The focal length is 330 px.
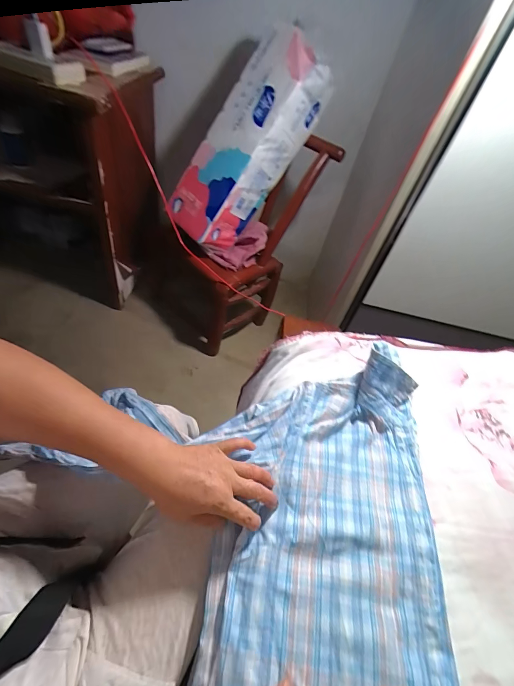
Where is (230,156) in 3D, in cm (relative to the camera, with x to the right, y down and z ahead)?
(-6.6, -46.2, 80.5)

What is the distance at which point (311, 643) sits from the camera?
31.9 cm

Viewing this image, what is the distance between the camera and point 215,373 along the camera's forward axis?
3.537 feet

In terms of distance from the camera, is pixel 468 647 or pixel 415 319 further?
pixel 415 319

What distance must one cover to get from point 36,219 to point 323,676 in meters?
1.443

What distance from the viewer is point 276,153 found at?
0.873 meters

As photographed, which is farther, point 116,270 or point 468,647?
point 116,270

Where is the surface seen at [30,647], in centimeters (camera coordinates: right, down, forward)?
(-18.8, 25.2, 26.9)

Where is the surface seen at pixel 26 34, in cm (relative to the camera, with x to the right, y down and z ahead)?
(-45.3, -60.5, 64.0)

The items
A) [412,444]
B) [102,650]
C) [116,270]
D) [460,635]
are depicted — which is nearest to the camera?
[102,650]

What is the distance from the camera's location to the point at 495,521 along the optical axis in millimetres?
415

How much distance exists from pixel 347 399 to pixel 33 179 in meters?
0.993

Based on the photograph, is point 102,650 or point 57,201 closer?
point 102,650

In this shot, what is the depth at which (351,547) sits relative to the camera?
1.239ft

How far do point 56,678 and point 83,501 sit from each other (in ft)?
0.538

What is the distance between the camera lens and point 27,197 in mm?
892

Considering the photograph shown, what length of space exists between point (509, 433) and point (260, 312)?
834 millimetres

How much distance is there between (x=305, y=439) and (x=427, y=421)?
20.4cm

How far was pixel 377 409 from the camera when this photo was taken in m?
0.482

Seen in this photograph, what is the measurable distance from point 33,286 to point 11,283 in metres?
0.075

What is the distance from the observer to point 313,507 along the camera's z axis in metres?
0.401

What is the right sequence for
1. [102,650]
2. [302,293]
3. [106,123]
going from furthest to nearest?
1. [302,293]
2. [106,123]
3. [102,650]

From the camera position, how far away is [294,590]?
34.4 cm
